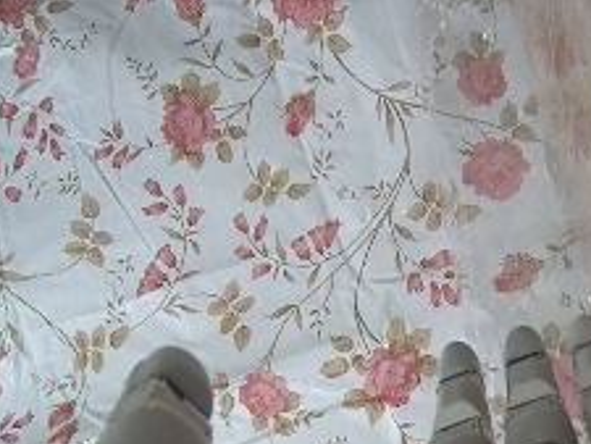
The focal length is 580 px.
How far into the scene is the spot at pixel (418, 248), counting from the camera?
[A] 57.4cm
[B] 30.0cm
[C] 15.7cm
[A]
how far between the spot at pixel (405, 235) and the spot at pixel (48, 235)
[A] 39.2cm
[B] 65.3cm
[A]
Distance from camera to the spot at pixel (45, 85): does it exceed 100cm?
[A] No
[B] Yes
[A]
distance the spot at pixel (418, 248) and the spot at pixel (229, 277)
[A] 20.4cm
[B] 11.6cm
[A]
How far do you reckon the spot at pixel (45, 85) is from the spot at pixel (185, 250)?
[A] 6.2cm
[B] 12.0cm
[C] 23.6cm
[C]
